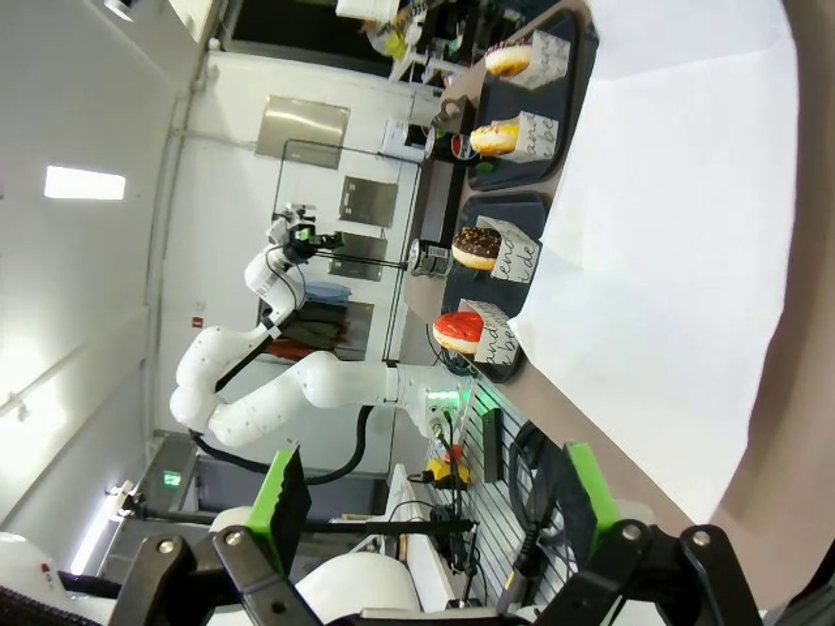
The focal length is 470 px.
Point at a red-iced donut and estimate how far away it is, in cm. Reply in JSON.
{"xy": [457, 329], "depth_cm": 62.7}
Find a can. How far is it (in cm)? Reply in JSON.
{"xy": [431, 260], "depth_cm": 100.8}
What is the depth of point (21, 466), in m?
1.939
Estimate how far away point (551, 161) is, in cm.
57.2
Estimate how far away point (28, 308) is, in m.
2.043
